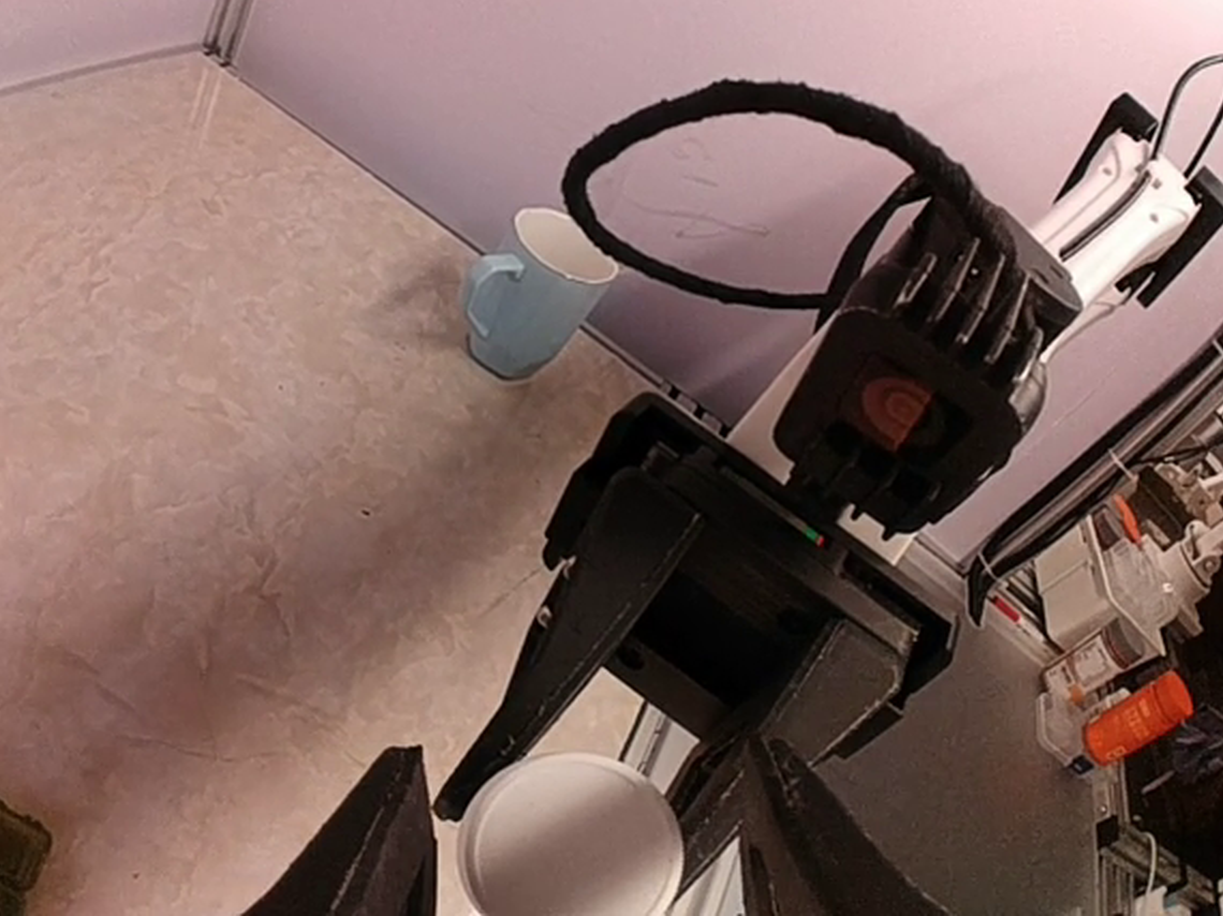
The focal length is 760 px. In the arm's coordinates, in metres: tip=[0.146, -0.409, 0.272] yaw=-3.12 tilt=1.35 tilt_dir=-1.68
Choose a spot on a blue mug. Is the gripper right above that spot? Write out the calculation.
Blue mug: pixel (528, 294)
Where the gripper would land: (503, 828)
Gap right in the picture: about 0.059 m
Gap up in the picture: about 0.394 m
Picture right, in the arm's axes = (cos(yaw), sin(yaw)) = (cos(-3.12), sin(-3.12)) = (-1.000, -0.022)
Picture up, in the arm's axes = (-sin(yaw), cos(yaw)) = (0.022, -1.000)
Move = gap right * picture right + gap up * picture up = 0.059 * (-1.000, -0.022) + 0.394 * (0.022, -1.000) = (-0.050, -0.395) m
Target = tip + move = (0.146, -0.409) + (-0.050, -0.395) = (0.096, -0.804) m
Length of the move = sqrt((-0.050)^2 + (-0.395)^2) = 0.398 m
Lined up (within 0.02 m)? 0.398 >= 0.02, so no
